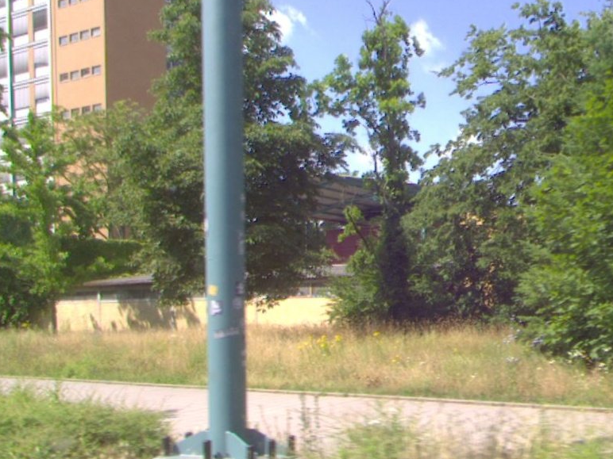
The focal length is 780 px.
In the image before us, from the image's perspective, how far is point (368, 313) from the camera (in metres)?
30.2

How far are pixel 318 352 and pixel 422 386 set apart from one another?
3387mm

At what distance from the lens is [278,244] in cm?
2278

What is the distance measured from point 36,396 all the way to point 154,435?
1.74 meters

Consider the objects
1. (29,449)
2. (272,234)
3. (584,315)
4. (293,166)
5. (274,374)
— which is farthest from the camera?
(293,166)

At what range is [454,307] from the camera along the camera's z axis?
26.4m

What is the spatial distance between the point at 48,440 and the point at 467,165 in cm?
1666

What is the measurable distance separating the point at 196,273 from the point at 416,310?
782cm

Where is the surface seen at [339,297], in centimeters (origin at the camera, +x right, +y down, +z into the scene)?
(132, 254, 3043)

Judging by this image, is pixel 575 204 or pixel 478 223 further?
pixel 478 223

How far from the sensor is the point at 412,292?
28.8m

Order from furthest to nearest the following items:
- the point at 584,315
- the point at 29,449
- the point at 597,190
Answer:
the point at 584,315 > the point at 597,190 > the point at 29,449

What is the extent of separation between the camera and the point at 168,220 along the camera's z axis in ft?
75.0

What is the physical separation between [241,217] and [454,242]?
18.7 m

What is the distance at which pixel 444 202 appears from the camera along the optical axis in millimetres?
24277

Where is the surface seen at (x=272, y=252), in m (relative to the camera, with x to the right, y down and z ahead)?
(-0.89, 0.65, 23.09)

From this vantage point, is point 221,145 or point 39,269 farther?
point 39,269

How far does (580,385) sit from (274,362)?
6.62 meters

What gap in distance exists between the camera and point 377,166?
27.3 metres

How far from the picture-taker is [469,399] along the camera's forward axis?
11.6m

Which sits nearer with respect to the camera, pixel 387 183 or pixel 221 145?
pixel 221 145

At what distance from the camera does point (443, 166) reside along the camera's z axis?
23864 millimetres

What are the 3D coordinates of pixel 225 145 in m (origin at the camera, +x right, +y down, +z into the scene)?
(-0.64, -0.66, 6.93)
